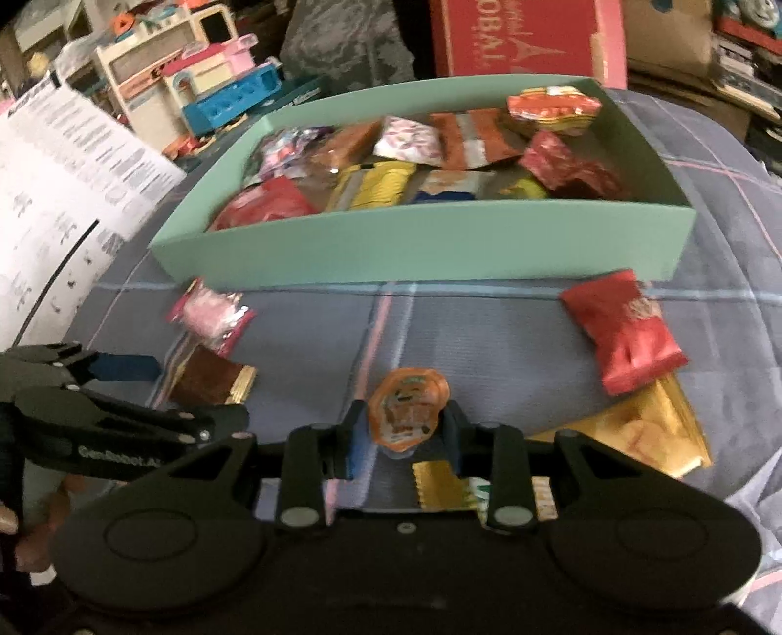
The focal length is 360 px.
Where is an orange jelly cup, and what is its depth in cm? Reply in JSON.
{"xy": [408, 410], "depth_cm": 14.0}
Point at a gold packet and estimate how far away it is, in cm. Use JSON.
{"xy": [644, 430], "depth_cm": 12.9}
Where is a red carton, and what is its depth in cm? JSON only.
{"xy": [523, 38], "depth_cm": 44.5}
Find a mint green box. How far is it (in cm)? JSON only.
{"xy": [416, 240], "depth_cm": 19.7}
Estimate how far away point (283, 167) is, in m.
0.31
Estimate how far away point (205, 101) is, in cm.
67.1
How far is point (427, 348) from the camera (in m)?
0.20
